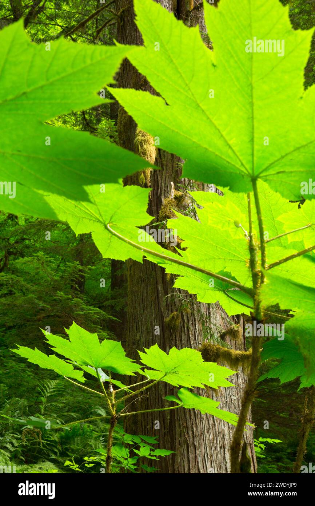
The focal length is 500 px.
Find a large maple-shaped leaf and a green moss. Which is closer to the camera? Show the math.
Large maple-shaped leaf: pixel (107, 213), depth ≈ 117.5 cm
Green moss: pixel (226, 355), depth ≈ 244.6 cm
Comparison: 117.5 < 244.6
Closer: large maple-shaped leaf
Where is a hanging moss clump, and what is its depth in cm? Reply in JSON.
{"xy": [145, 153], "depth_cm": 284.6}
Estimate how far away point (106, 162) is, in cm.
96.3
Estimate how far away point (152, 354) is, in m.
1.462
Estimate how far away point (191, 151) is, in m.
1.071
